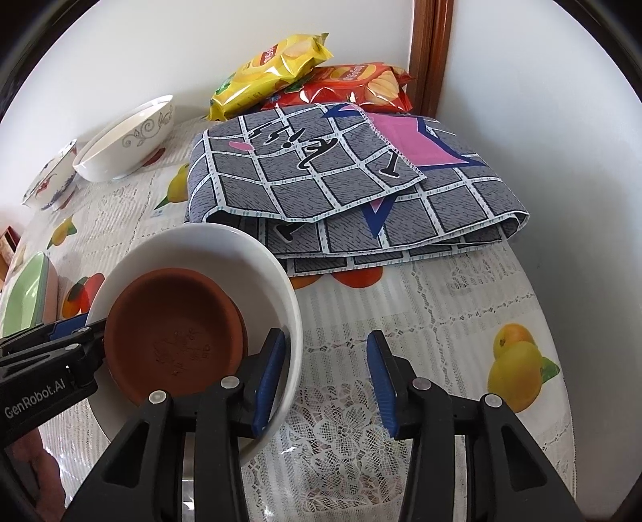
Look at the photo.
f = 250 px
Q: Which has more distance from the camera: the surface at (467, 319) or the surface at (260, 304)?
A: the surface at (467, 319)
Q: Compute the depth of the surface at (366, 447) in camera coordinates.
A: 110 mm
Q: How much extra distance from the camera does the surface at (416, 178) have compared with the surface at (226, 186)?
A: 38 mm
